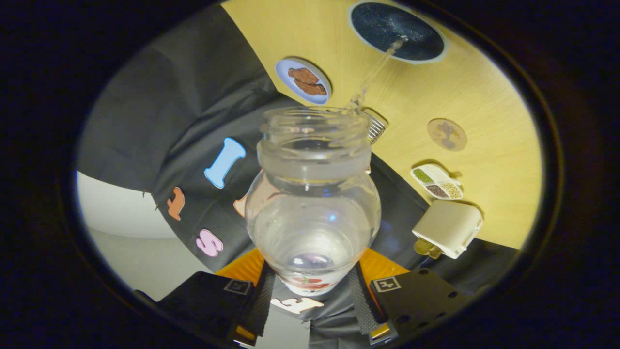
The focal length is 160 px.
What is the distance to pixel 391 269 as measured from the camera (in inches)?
3.28

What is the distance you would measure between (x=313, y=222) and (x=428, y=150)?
0.360m

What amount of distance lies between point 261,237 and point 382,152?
50.8 centimetres

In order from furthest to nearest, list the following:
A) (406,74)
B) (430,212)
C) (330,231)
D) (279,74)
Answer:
(430,212)
(279,74)
(406,74)
(330,231)

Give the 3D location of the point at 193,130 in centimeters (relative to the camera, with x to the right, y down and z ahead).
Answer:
(-80.5, -38.7, 78.0)

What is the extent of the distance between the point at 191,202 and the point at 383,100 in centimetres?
115.7

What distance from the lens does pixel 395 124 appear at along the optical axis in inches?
12.38

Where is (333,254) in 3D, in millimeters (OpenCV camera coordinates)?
(10, 41, 69)

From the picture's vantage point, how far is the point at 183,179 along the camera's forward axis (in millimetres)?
833

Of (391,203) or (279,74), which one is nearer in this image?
(279,74)

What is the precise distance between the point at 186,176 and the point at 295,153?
3.775 feet

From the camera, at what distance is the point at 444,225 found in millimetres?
303

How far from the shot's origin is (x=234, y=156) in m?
0.741

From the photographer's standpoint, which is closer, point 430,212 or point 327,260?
point 327,260

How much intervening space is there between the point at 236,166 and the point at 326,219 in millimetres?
792

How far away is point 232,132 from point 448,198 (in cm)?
98.3

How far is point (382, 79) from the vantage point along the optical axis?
21.2 cm

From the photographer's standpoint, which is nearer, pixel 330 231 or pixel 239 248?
pixel 330 231

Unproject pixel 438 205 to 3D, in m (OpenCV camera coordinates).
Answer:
(0.390, 0.090, 0.383)

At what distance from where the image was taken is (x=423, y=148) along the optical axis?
301 millimetres

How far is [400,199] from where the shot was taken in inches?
25.52

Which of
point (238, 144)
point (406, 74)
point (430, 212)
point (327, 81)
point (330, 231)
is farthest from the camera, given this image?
point (238, 144)

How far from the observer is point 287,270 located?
75 mm
